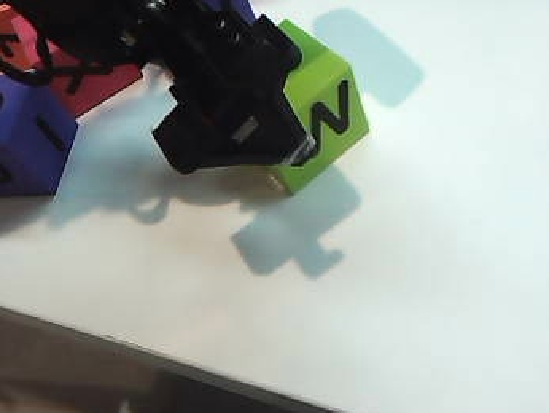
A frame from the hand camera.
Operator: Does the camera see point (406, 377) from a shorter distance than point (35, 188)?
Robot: yes
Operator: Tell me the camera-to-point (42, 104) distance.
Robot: The estimated depth of point (42, 104) from the camera is 39.4 cm.
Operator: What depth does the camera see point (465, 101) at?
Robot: From the viewpoint of this photo, point (465, 101) is 35.7 cm away.
